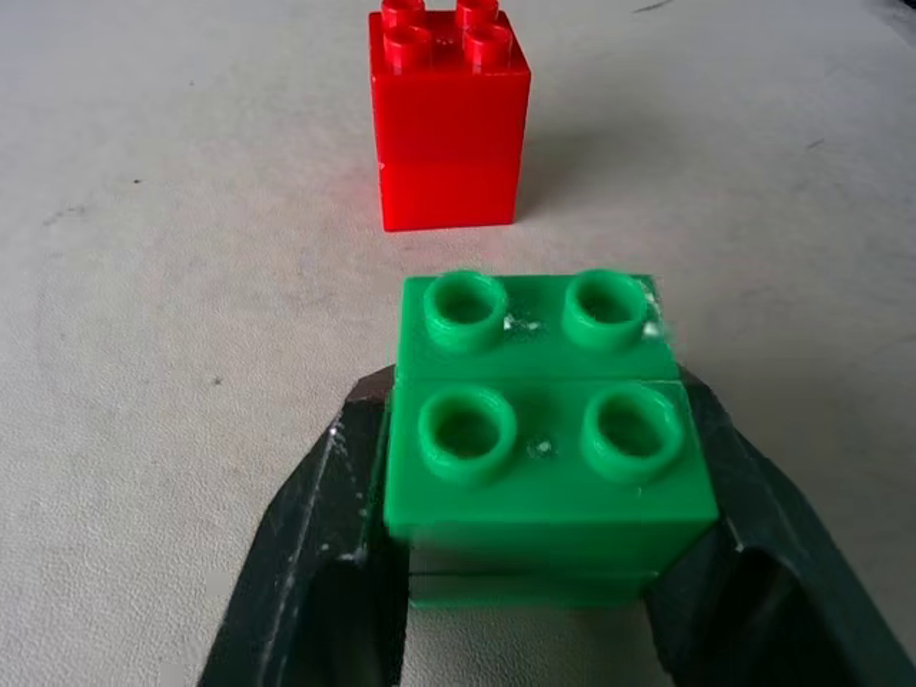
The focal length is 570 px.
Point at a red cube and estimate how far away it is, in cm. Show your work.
Position in the image: (450, 70)
Endpoints: (374, 116), (525, 109)
Apparent span = √((525 − 374)² + (116 − 109)²) = 151 px
Real span ≈ 3.1 cm
Distance from the camera = focal length × real span / apparent span = 570 × 3.1 / 151 = 11.7 cm
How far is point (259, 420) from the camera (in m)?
0.101
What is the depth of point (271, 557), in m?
0.060
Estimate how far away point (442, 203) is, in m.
0.132
